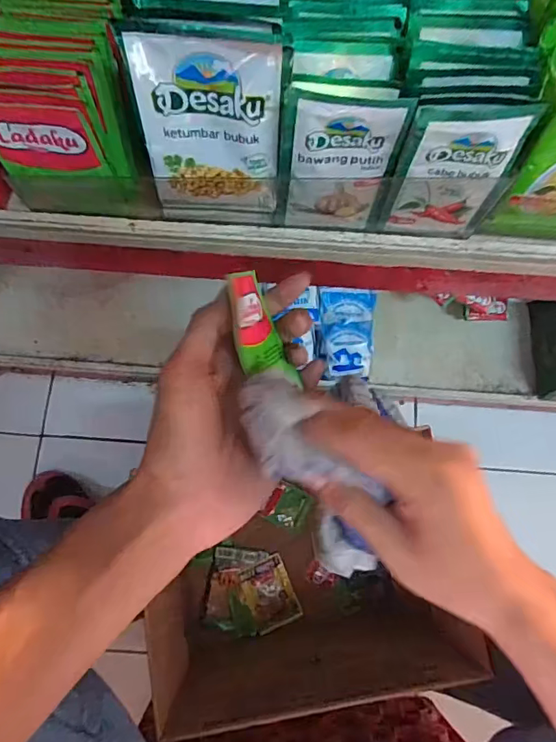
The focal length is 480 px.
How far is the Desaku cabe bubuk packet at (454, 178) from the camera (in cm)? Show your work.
Endpoints: (384, 229), (542, 105)
Actual span ≈ 11.7 cm
Apparent span = √((542 - 384)² + (229 - 105)²) = 201 px
Depth = focal length × actual span / apparent span = 480 × 11.7 / 201 = 27.9 cm
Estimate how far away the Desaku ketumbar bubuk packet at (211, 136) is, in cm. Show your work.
Endpoints: (207, 32), (207, 220)
Actual span ≈ 10.7 cm
Apparent span = 220 - 32 = 188 px
Depth = focal length × actual span / apparent span = 480 × 10.7 / 188 = 27.3 cm
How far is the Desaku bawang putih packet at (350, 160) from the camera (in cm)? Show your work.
Endpoints: (350, 99), (350, 230)
Actual span ≈ 7.7 cm
Apparent span = 230 - 99 = 131 px
Depth = focal length × actual span / apparent span = 480 × 7.7 / 131 = 28.2 cm
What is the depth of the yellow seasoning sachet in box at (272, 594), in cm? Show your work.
Endpoints: (248, 568), (274, 631)
Actual span ≈ 10.0 cm
Apparent span = √((274 - 248)² + (631 - 568)²) = 68 px
Depth = focal length × actual span / apparent span = 480 × 10.0 / 68 = 70.6 cm
